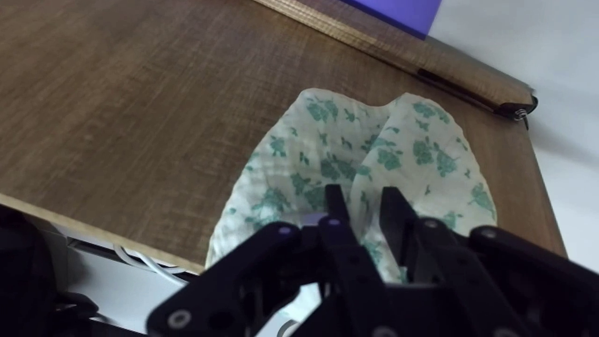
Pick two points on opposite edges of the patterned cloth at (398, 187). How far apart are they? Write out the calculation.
Real size ≈ 13.2 cm
Edge pixels: (241, 174), (490, 195)
Apparent size = √((490 − 241)² + (195 − 174)²) = 250 px
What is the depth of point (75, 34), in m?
0.20
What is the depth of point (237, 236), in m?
0.16
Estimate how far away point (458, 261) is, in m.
0.10
